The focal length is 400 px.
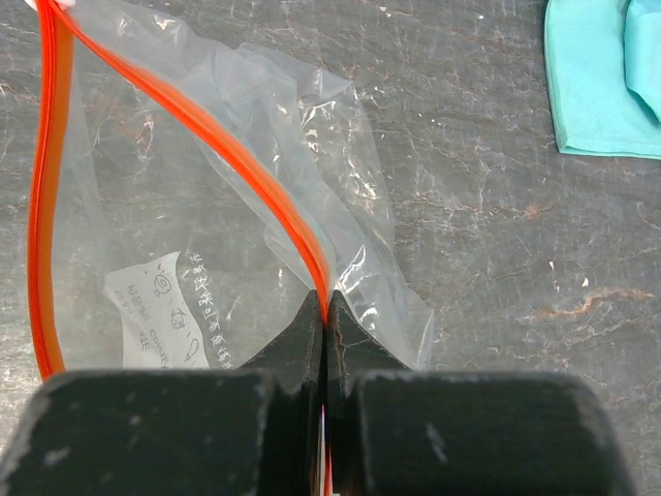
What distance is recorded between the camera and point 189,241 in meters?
0.288

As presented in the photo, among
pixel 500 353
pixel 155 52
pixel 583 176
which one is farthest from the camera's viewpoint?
pixel 583 176

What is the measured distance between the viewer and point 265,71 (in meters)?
0.320

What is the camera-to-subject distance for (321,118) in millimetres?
332

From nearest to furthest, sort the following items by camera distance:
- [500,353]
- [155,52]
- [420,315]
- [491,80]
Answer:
[155,52] < [420,315] < [500,353] < [491,80]

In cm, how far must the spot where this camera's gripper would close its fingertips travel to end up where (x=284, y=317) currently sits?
16.3

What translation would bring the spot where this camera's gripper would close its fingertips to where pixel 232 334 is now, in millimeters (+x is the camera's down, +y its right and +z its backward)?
(45, -69, -142)

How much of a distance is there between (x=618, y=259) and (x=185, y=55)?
465 mm

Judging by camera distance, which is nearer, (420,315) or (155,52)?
(155,52)

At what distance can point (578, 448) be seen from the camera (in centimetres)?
3.0

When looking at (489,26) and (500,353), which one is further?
(489,26)

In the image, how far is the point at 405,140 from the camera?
14.04 inches

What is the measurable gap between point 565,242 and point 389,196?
0.659ft

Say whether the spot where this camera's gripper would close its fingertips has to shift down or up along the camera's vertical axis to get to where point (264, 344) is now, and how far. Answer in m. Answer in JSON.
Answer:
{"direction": "down", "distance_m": 0.054}

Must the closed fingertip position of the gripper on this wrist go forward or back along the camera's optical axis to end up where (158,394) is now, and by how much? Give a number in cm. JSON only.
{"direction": "back", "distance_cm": 11.6}

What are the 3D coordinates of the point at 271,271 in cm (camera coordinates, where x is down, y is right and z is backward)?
(1.7, -4.5, -30.6)

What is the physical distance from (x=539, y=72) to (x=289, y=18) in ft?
0.878

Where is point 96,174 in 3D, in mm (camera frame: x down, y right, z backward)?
(-51, -160, -273)

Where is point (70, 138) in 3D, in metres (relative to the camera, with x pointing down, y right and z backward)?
(-0.075, -0.176, -0.270)

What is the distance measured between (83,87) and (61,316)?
0.157m

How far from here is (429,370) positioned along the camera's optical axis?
13.41 inches

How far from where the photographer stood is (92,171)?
0.273m

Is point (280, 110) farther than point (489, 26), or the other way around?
point (489, 26)

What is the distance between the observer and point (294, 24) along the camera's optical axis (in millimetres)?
334

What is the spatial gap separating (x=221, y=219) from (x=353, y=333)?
21.9cm

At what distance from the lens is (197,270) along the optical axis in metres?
0.288

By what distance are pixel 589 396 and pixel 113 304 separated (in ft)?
0.949
